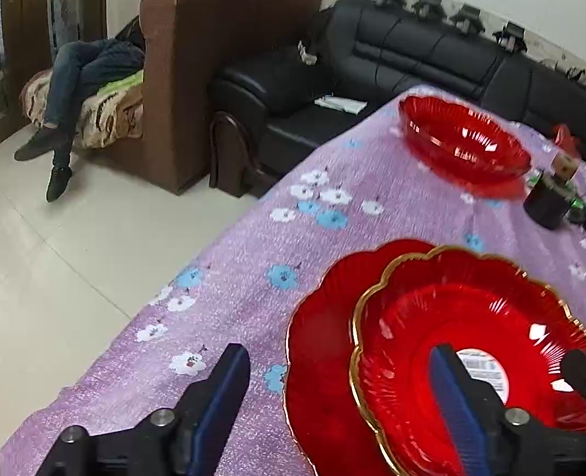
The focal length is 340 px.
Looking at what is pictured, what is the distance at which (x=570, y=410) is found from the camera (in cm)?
12.6

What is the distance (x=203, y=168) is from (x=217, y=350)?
1.404 metres

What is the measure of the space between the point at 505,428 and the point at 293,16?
1.698m

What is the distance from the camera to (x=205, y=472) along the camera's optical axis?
63mm

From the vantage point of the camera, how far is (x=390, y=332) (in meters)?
0.166

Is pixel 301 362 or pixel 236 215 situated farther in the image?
pixel 236 215

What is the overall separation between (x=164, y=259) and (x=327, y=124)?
789 mm

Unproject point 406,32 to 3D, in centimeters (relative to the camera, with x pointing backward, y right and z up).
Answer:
(-121.0, 45.5, 90.5)

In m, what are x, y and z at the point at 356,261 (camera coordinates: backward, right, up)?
(-0.212, 0.040, -0.015)

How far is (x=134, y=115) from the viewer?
123.3 centimetres

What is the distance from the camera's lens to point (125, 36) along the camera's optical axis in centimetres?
149.6

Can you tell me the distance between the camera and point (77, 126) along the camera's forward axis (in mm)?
1415

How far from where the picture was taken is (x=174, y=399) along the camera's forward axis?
0.171 meters

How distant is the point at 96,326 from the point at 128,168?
83.2 centimetres

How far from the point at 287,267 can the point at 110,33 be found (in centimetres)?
328.0

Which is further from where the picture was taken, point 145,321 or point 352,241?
point 352,241

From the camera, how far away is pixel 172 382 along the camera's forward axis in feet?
0.582

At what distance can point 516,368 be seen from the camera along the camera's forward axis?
160 millimetres

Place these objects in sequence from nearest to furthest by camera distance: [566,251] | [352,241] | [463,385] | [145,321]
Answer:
[463,385] < [145,321] < [352,241] < [566,251]

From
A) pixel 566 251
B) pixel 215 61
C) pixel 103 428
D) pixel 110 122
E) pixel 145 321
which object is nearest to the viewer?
pixel 103 428

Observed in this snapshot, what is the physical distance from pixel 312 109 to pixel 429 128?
90.3cm

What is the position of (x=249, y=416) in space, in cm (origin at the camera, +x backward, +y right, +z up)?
(-17.3, -2.8, -10.1)
